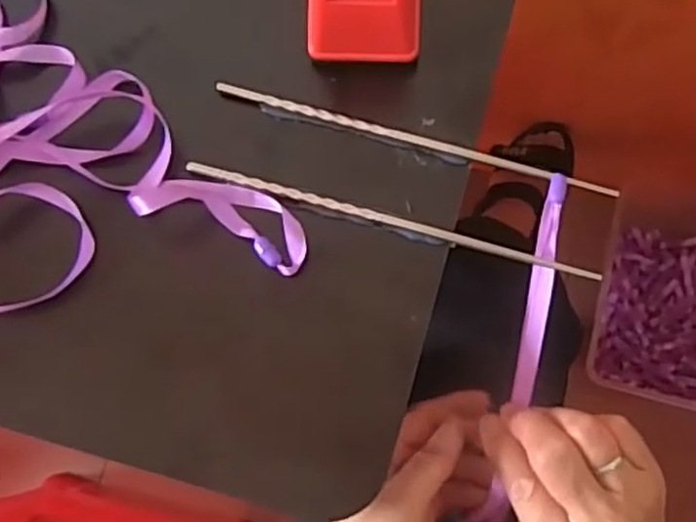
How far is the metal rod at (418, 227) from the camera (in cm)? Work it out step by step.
Opposite edges: (186, 169), (601, 277)
True size ≈ 22.5 cm
Size in the image = √((601 - 186)² + (277 - 169)²) = 429 px
Focal length ≈ 740 px
Distance from the camera = focal length × true size / size in the image = 740 × 22.5 / 429 = 38.8 cm
